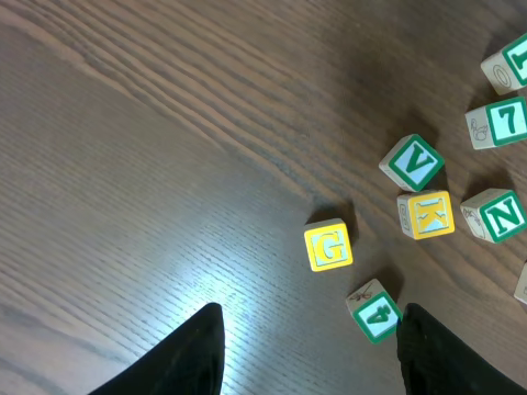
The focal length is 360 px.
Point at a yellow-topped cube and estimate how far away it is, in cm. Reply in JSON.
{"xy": [326, 239], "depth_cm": 25.1}
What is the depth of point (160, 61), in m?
0.27
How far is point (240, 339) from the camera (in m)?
0.28
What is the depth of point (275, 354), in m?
0.29
